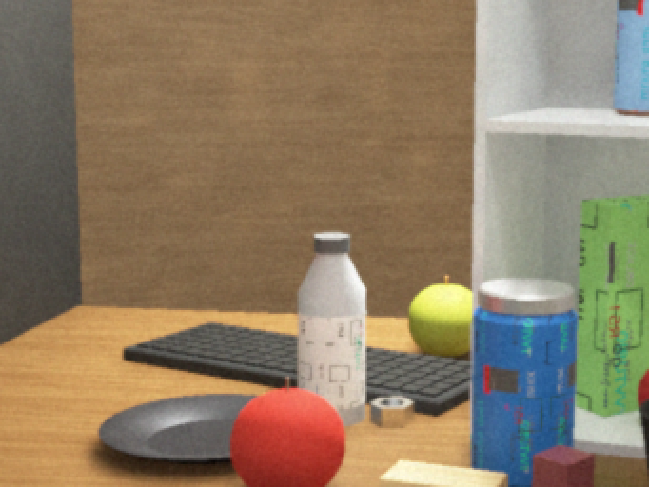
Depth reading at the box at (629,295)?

99.9 cm

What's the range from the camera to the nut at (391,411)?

101.9 cm

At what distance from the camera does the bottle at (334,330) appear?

101.2 cm

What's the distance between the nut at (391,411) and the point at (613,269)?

21.8 cm

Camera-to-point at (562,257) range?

113.5 cm

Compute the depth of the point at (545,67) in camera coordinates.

110.4 cm

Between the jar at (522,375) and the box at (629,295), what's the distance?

19.3 cm

